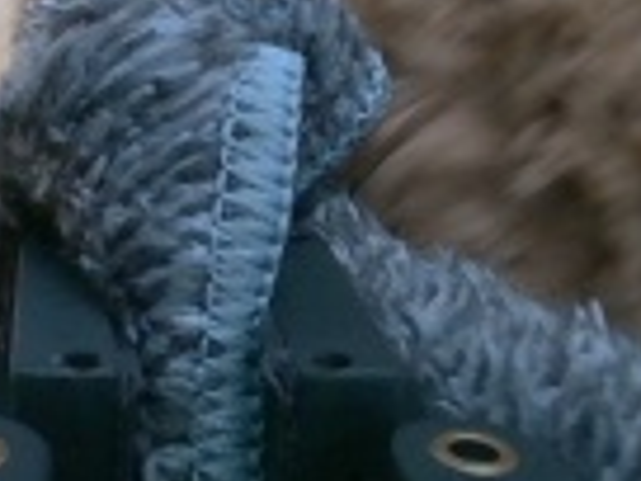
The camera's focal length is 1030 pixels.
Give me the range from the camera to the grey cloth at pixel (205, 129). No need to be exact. Approx. 0.10 meters.
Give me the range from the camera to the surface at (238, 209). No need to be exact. Approx. 0.09 meters.
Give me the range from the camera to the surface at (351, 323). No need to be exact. Approx. 0.09 meters.
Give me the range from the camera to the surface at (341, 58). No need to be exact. Approx. 0.11 meters.
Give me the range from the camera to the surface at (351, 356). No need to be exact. Approx. 0.09 meters.
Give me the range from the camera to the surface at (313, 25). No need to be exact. Approx. 0.11 meters.
